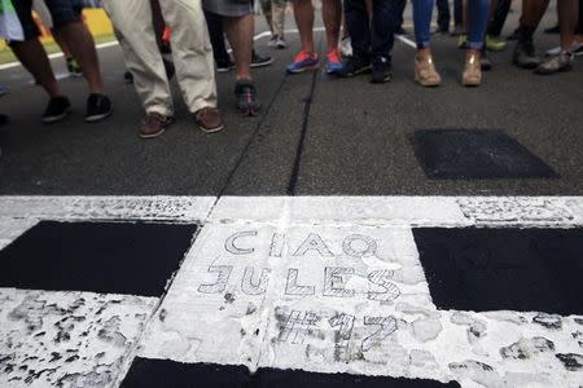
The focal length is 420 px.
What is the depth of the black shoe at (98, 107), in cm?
270.5
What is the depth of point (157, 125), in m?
2.348
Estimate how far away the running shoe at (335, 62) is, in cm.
345.9
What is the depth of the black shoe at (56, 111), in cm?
279.3
